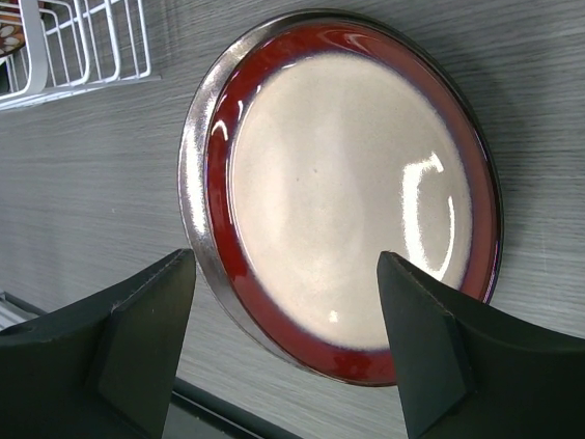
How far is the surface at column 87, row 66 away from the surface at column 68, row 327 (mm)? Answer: about 334 mm
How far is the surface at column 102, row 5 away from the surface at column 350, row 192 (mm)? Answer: about 307 mm
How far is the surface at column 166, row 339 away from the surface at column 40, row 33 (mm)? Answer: about 217 mm
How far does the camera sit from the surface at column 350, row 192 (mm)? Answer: about 231 mm
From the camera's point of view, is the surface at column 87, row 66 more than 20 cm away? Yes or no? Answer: yes
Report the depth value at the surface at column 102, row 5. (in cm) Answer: about 36.5 cm
